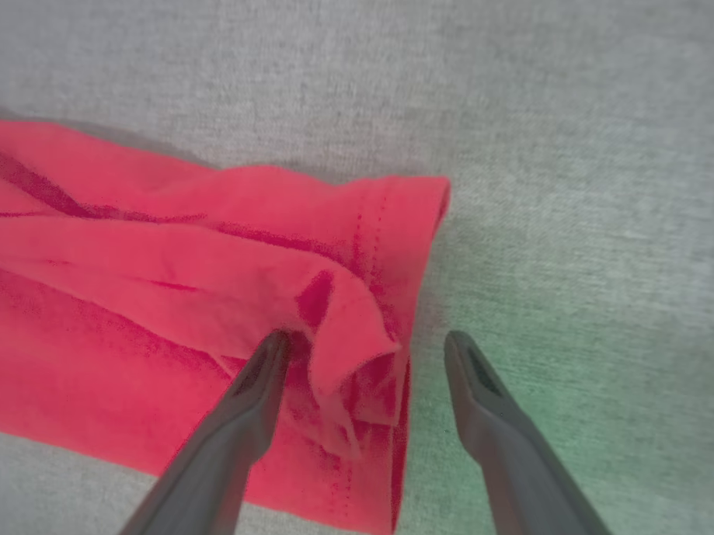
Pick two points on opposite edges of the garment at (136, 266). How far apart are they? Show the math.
Physical size: about 10.9 cm
Edges: (108, 459), (154, 154)
Size in the image = sqrt((154 - 108)^2 + (459 - 154)^2) = 308 px
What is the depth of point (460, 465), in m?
0.11
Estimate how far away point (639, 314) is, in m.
0.10
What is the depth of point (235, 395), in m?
0.08
